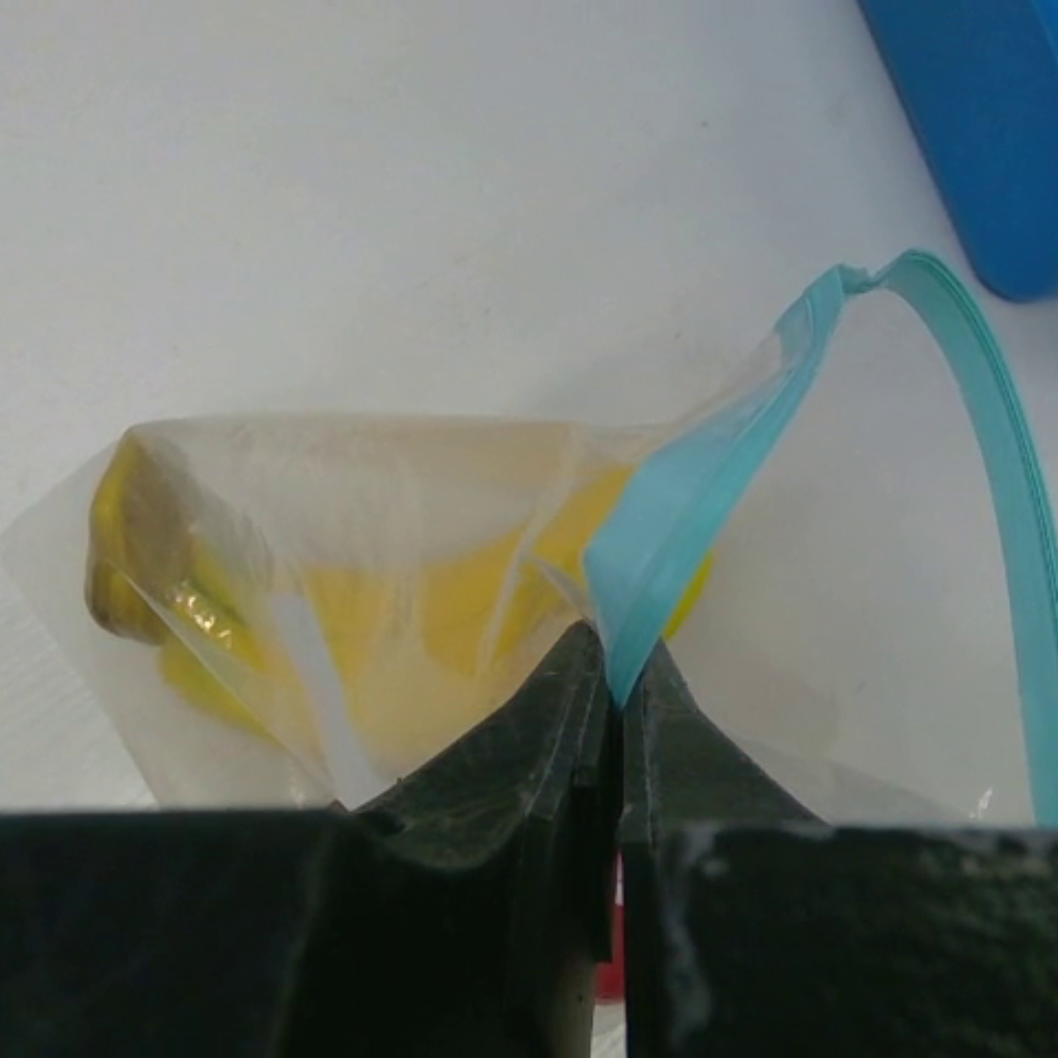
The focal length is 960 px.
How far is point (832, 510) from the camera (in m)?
0.402
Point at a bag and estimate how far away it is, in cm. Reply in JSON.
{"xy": [340, 567], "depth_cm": 30.8}
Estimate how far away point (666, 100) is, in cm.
44.6
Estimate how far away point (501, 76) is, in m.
0.427
